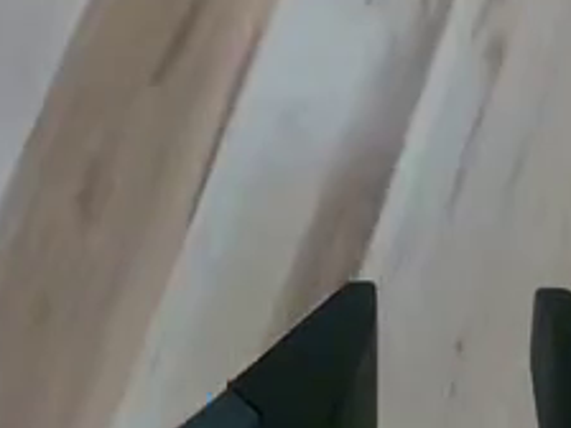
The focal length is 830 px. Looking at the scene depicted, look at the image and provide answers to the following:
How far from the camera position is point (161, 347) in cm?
20.4

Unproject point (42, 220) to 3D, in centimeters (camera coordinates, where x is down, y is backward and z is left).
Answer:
(0.1, -20.6, 5.7)

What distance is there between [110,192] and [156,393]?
5.0cm

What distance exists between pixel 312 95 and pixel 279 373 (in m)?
0.143

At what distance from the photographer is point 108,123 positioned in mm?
210

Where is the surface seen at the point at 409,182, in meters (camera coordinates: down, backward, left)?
(-0.008, -0.213, -0.033)

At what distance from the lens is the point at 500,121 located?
0.216 meters

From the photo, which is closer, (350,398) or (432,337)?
(350,398)

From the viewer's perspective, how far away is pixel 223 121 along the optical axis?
0.212 metres

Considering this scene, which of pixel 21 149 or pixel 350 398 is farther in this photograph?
pixel 21 149

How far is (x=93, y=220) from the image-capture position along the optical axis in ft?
0.678

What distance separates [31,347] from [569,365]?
146 millimetres

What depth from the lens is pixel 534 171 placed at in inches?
8.48

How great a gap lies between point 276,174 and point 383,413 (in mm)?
65

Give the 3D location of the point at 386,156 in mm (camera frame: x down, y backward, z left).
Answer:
(-15, -213, -27)

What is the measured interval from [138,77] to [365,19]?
60 mm

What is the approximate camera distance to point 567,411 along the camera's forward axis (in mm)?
89

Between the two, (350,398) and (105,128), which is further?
(105,128)

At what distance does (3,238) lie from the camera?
0.205 metres

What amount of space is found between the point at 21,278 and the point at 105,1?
0.071m

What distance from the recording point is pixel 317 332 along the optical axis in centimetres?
8.9
